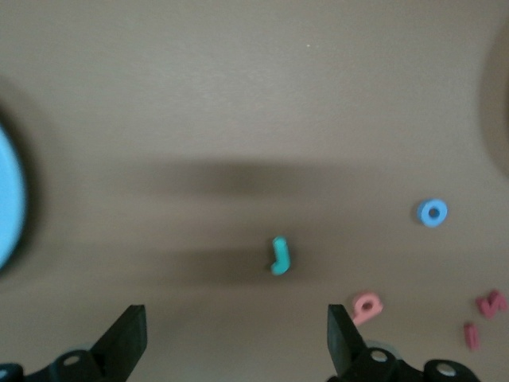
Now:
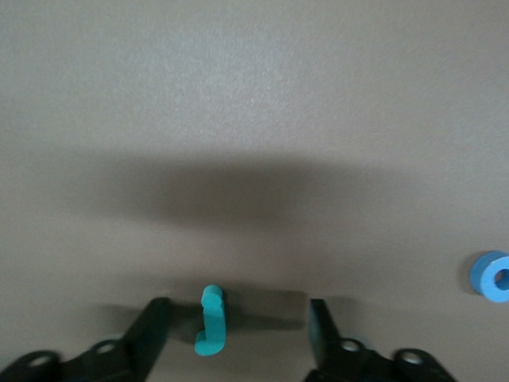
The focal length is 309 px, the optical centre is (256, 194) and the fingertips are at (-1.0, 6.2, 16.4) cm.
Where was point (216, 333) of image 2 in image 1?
[284, 261]
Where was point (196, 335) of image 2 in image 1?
[271, 264]
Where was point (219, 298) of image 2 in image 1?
[284, 242]
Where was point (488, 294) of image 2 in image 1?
[427, 223]
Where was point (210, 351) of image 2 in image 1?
[283, 269]
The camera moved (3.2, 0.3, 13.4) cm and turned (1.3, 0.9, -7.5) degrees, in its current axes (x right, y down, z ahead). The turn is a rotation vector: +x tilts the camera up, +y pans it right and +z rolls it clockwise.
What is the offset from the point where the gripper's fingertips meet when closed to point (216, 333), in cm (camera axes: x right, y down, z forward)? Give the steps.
Same point in image 1: (284, 261)
Lens distortion: small
Corrected for the turn = (284, 261) rotated by (-1.3, -0.9, 7.5) degrees = (270, 271)
Parallax in y = 271 - 333 = -62 px
Pixels from centre = 271 - 194 = 77 px
Depth = (focal length * move down - pixels from centre * move ahead) / parallax = (309 * 0.3 - 77 * 13.4) / (-62) = (92.7 - 1031.8) / (-62) = -939.1 / (-62) = 15.1 cm
Right of the camera = (x - centre x) * depth / focal length = (216 - 256) * 15.1 / 309 = -2.0 cm
Down from the camera = (y - centre y) * depth / focal length = (333 - 194) * 15.1 / 309 = 6.8 cm
Offset = (right, down, depth) - fingertips = (-2.0, 6.8, 15.1) - (-1.0, 6.2, 16.4) = (-1.0, 0.6, -1.3) cm
If I closed now, would that point be between the fingertips? yes
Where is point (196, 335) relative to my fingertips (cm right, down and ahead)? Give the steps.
Same point in image 1: (271, 264)
Lens distortion: small
Corrected for the turn = (271, 264) rotated by (-1.3, -0.9, 7.5) degrees = (256, 272)
Parallax in y = 272 - 335 = -63 px
Pixels from centre = 272 - 194 = 78 px
Depth = (focal length * move down - pixels from centre * move ahead) / parallax = (309 * 0.3 - 78 * 13.4) / (-63) = (92.7 - 1045.2) / (-63) = -952.5 / (-63) = 15.1 cm
Right of the camera = (x - centre x) * depth / focal length = (196 - 256) * 15.1 / 309 = -2.9 cm
Down from the camera = (y - centre y) * depth / focal length = (335 - 194) * 15.1 / 309 = 6.9 cm
Offset = (right, down, depth) - fingertips = (-2.9, 6.9, 15.1) - (-1.0, 6.2, 16.4) = (-1.9, 0.7, -1.3) cm
If I closed now, would that point be between the fingertips? yes
